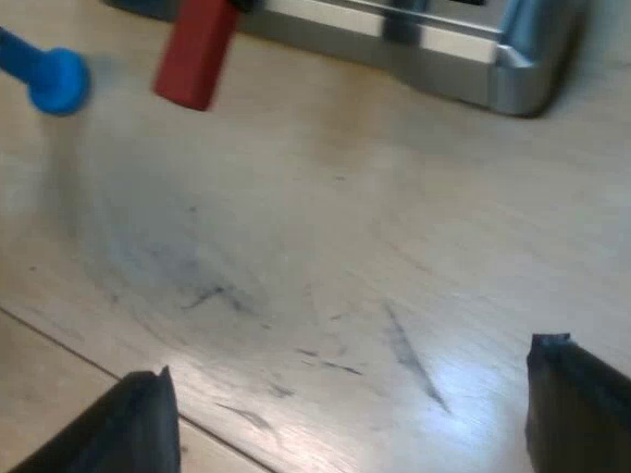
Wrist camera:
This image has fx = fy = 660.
<question>Estimate the distance between the camera and the spot at (229,425).</question>
<answer>0.404m.</answer>
<question>The spot at (578,224) or the spot at (114,239): which one is farther away from the camera?</question>
<answer>The spot at (114,239).</answer>
<question>How far does the camera sit from the spot at (10,100)?</question>
<answer>0.526m.</answer>
<question>In this picture, how far from the camera is the spot at (311,333)?</question>
<answer>0.397m.</answer>
<question>Estimate the distance between the camera and the spot at (460,471).</question>
<answer>0.349m.</answer>
